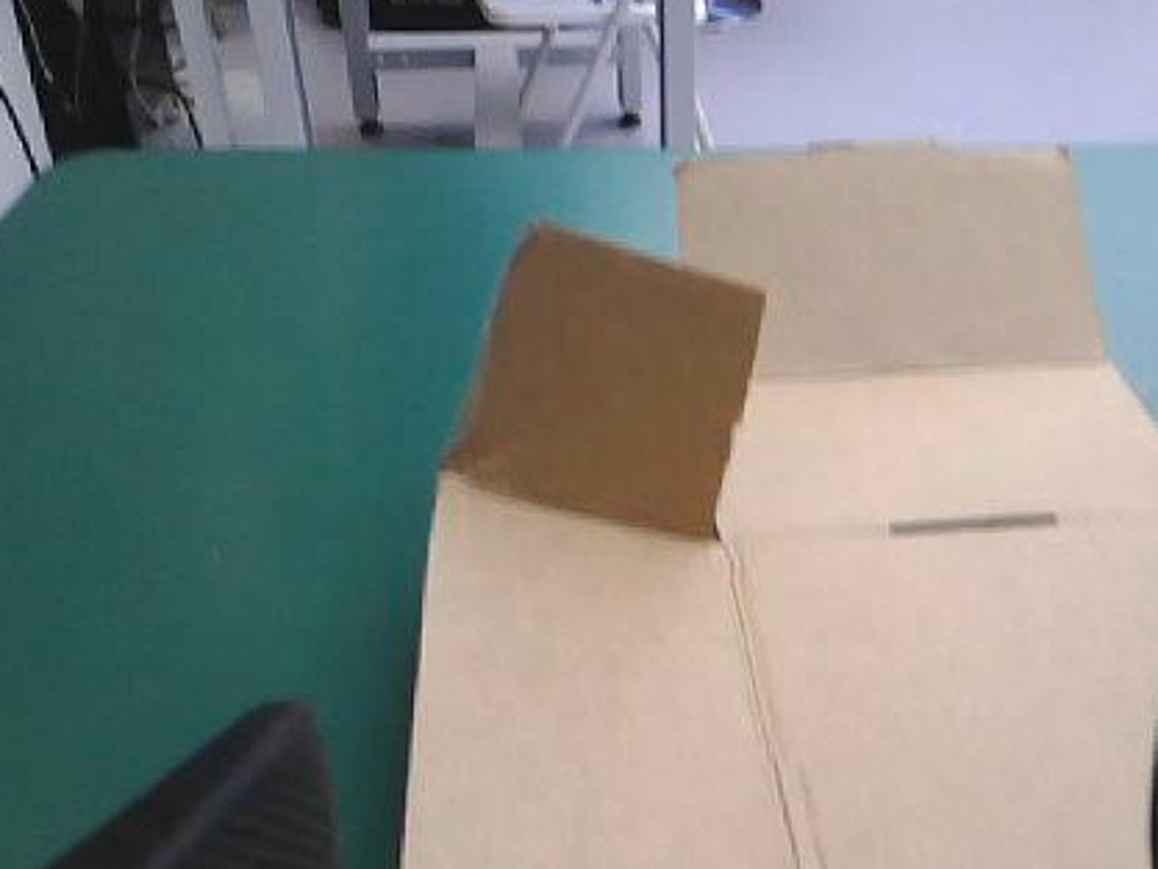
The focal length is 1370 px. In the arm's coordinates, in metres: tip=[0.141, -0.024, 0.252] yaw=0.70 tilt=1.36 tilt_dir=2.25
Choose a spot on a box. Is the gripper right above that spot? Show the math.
Box: at (962, 664)
Spot straight below the gripper: below the picture
Error right in the picture ≈ 0.085 m
Error up in the picture ≈ 0.230 m
Picture right, in the arm's axes = (cos(yaw), sin(yaw)) = (cos(0.70), sin(0.70)) = (0.765, 0.644)
Picture up, in the arm's axes = (-sin(yaw), cos(yaw)) = (-0.644, 0.765)
Move = error right × picture right + error up × picture up = 0.085 × (0.765, 0.644) + 0.230 × (-0.644, 0.765) = (-0.083, 0.231) m
Target = tip + move = (0.141, -0.024) + (-0.083, 0.231) = (0.058, 0.207) m
Distance to move = √((-0.083)² + 0.231²) = 0.245 m
Lined up (within 0.02 m)? 0.245 ≥ 0.02, so no
